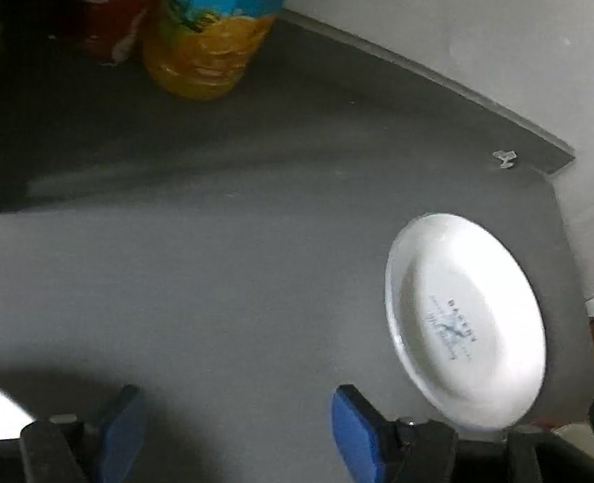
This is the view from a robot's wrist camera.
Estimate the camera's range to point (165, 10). 32.0 centimetres
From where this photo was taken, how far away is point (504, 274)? 42.8 centimetres
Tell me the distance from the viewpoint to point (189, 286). 31.4 centimetres
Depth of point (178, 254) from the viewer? 32.1 centimetres
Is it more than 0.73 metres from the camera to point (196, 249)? no
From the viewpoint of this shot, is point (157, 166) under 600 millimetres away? yes
